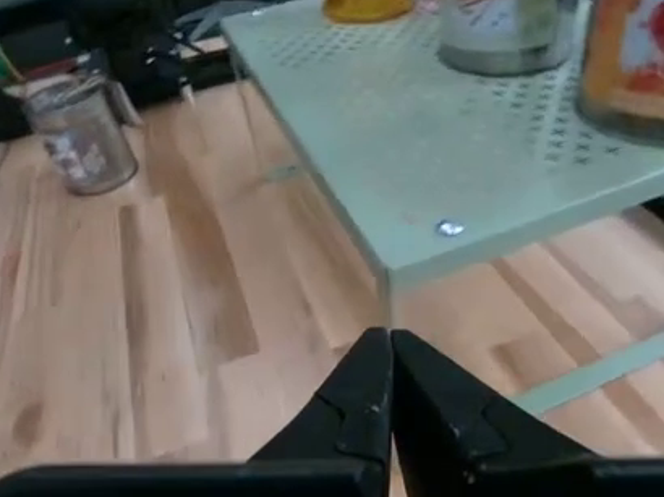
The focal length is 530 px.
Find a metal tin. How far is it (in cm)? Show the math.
Location: (507, 4)
Opposite edges: (441, 21), (574, 21)
Span in pixels = 574 − 441 = 133 px
Physical span ≈ 6.8 cm
Distance from the camera = focal length × physical span ÷ span in pixels = 530 × 6.8 ÷ 133 = 27.1 cm
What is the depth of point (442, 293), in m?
0.373
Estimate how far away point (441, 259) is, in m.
0.185
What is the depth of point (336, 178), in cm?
22.5
